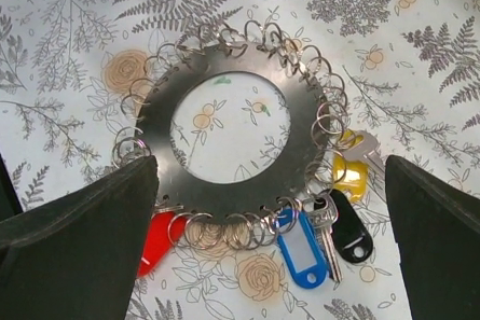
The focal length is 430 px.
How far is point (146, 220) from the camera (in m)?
0.14
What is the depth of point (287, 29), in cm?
33.0
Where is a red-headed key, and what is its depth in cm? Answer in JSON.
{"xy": [159, 244], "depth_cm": 26.5}
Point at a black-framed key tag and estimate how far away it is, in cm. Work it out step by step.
Location: (353, 241)
Opposite edges: (332, 235), (360, 218)
Span in pixels = √((360 - 332)² + (235 - 218)²) = 33 px
Real span ≈ 2.0 cm
Distance = focal length × real span / span in pixels = 430 × 2.0 / 33 = 26.1 cm
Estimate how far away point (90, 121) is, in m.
0.32
